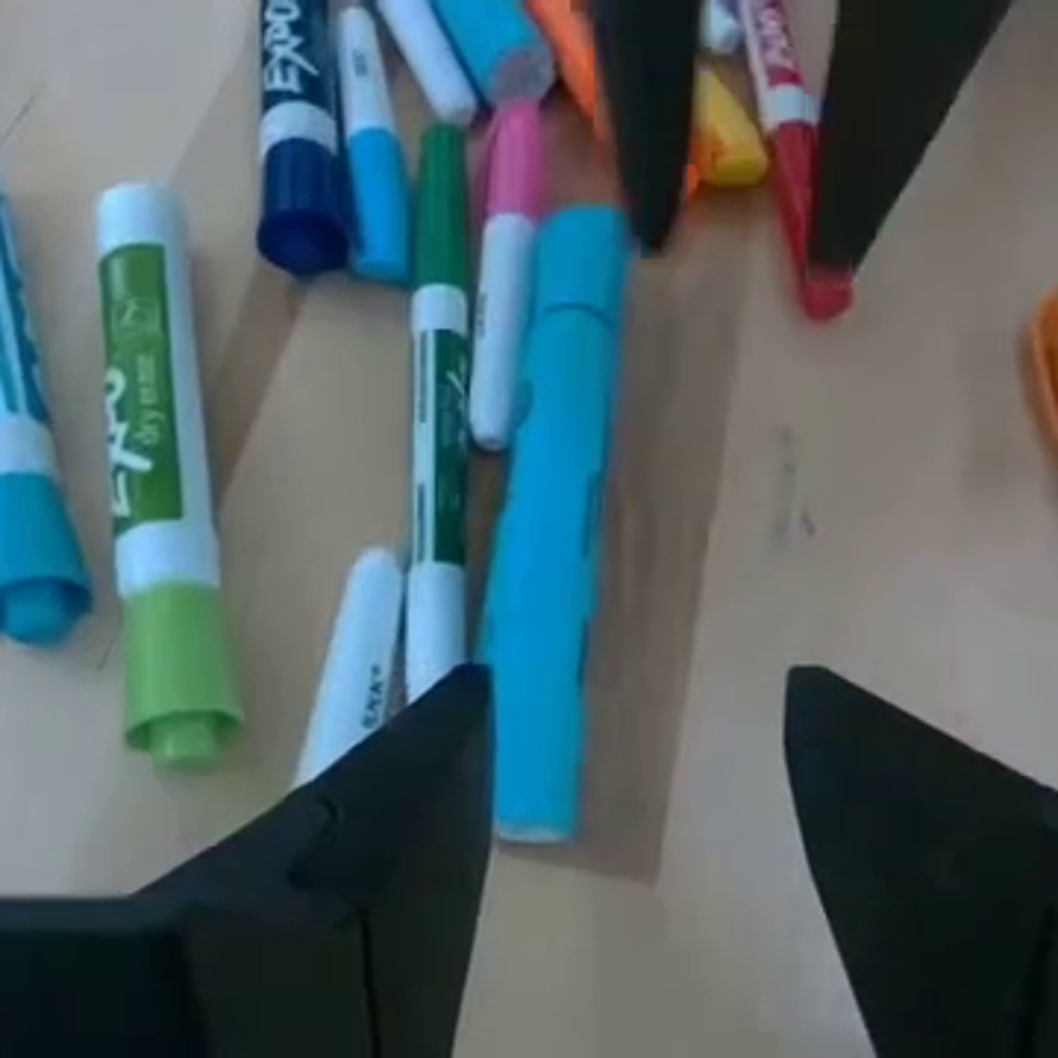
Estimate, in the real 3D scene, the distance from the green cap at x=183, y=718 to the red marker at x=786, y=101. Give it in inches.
7 in.
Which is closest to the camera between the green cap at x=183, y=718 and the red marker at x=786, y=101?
The green cap.
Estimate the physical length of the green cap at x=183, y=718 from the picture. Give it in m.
0.03 m.
